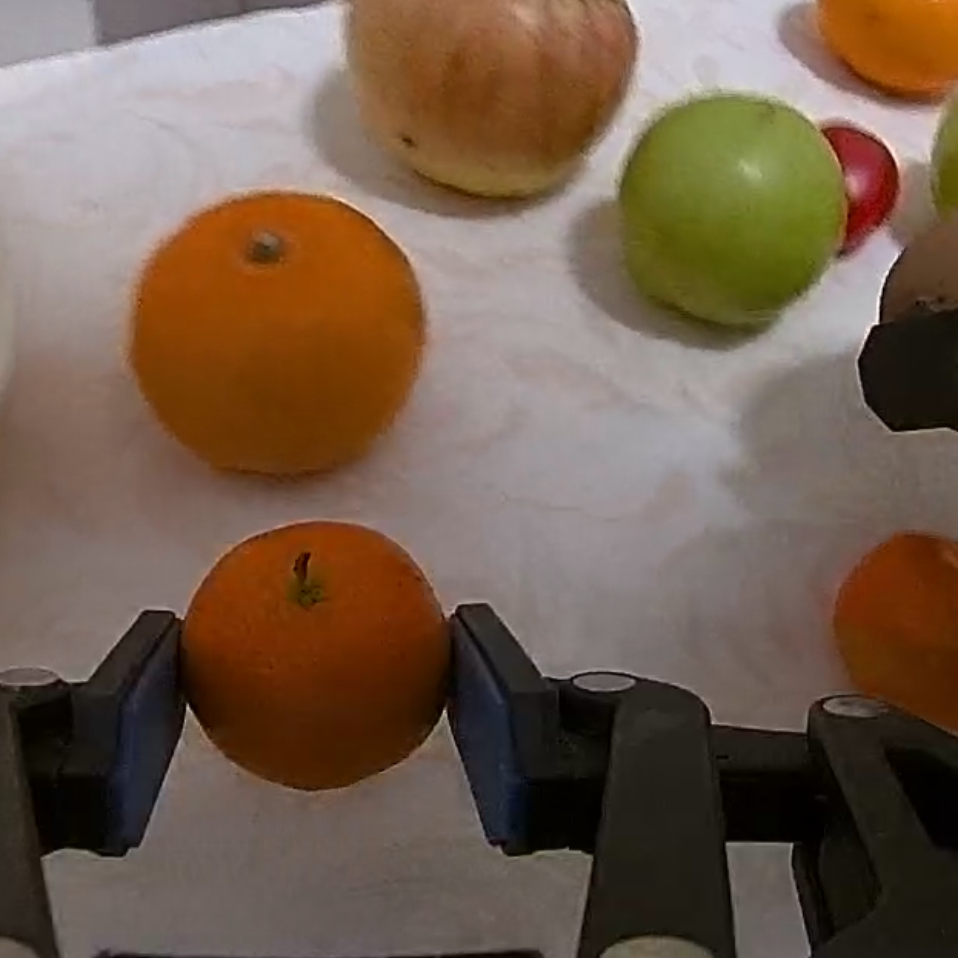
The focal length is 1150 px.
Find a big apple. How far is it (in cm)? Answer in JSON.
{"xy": [491, 59], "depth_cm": 24.5}
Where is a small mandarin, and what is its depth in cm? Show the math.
Position in the image: (317, 651)
Endpoints: (274, 529), (358, 781)
Span in pixels = sqrt((358 - 274)^2 + (781 - 529)^2) = 266 px
Physical span ≈ 3.3 cm
Distance = focal length * physical span / span in pixels = 1150 * 3.3 / 266 = 14.3 cm
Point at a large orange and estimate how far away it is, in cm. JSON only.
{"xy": [279, 331], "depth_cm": 20.7}
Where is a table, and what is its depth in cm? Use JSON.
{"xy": [645, 482], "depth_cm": 22.8}
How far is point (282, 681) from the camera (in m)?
0.13
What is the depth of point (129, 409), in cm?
24.2
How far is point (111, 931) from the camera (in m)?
0.17
